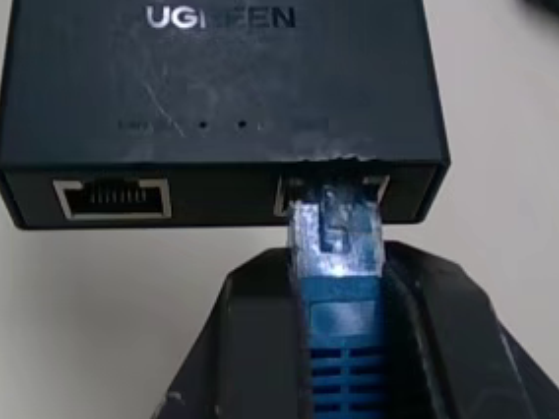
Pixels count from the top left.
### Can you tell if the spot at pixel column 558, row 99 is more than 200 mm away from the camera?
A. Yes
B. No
A

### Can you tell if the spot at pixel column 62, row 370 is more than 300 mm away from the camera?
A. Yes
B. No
B

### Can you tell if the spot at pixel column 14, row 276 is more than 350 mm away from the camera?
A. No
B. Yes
A

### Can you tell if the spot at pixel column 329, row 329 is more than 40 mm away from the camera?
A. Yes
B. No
A

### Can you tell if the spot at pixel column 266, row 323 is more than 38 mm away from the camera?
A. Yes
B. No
A

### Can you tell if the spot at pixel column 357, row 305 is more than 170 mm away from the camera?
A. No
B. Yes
A

